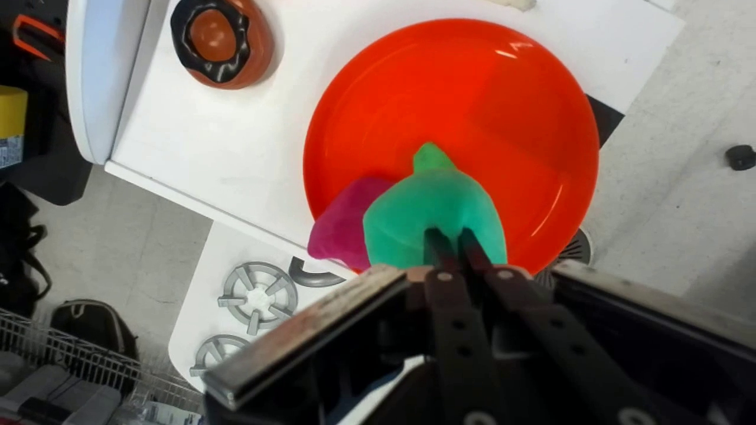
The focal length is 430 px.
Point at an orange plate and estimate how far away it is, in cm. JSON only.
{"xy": [455, 83], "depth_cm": 26.9}
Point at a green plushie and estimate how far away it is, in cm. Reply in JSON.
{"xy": [439, 199], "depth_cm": 16.9}
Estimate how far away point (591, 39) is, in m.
0.260
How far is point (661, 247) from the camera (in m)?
1.163
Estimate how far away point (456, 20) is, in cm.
24.5
